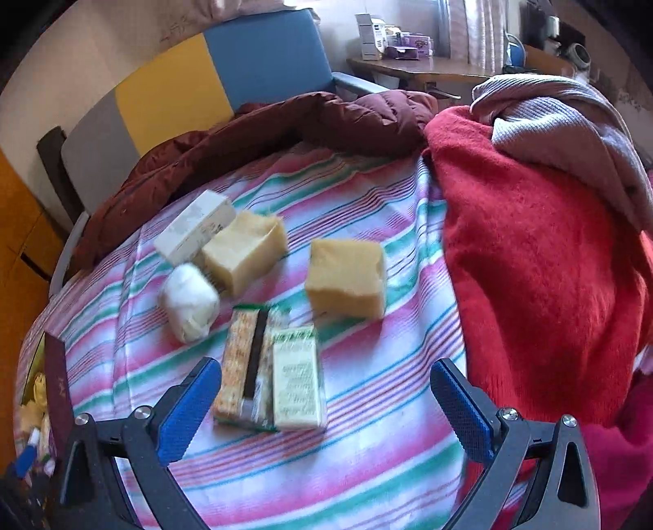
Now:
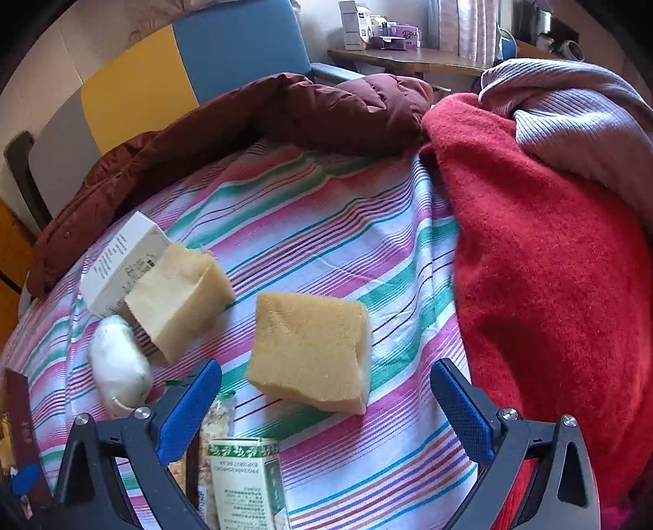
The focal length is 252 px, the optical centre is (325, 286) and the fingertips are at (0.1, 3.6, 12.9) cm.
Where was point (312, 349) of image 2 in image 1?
[349, 268]
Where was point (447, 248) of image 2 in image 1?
[439, 219]
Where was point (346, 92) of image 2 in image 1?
[367, 109]
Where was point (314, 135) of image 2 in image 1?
[342, 141]
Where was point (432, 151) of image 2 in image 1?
[429, 153]
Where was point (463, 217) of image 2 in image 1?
[447, 194]
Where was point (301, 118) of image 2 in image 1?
[332, 128]
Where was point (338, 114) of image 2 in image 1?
[360, 125]
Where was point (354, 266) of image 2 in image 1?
[374, 230]
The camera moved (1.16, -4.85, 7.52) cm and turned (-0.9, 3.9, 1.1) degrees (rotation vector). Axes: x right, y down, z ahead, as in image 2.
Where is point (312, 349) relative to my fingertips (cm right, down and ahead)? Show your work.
Same point in image 1: (349, 268)
Lens distortion: small
Without the rotation = (349, 268) rotated by (0.9, -3.9, -1.1) degrees = (331, 264)
Disparity in y = 264 - 349 = -85 px
Pixels from centre = 264 - 286 = -22 px
Depth = (focal length * move down - pixels from centre * move ahead) / disparity = (252 * (-4.85) - (-22) * 7.52) / (-85) = (-1222.2 - (-165.44)) / (-85) = -1056.76 / (-85) = 12.4 cm
Right of the camera = (x - centre x) * depth / focal length = (312 - 325) * 12.4 / 252 = -0.6 cm
Down from the camera = (y - centre y) * depth / focal length = (349 - 286) * 12.4 / 252 = 3.1 cm
From the fingertips = (right, down, depth) - fingertips = (-0.6, 3.1, 12.4) - (0.1, 3.6, 12.9) = (-0.7, -0.5, -0.5) cm
Would closing now pinch that exact spot? yes
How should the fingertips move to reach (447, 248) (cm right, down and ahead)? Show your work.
Same point in image 1: (439, 219)
Lens distortion: too large to triangulate
Depth by eye ~ 17.2 cm
Right of the camera ~ 9.2 cm
Down from the camera ~ -2.8 cm
From the fingertips = (right, down, depth) - fingertips = (9.2, -2.8, 17.2) - (0.1, 3.6, 12.9) = (9.1, -6.4, 4.3) cm
Would closing now pinch that exact spot? no
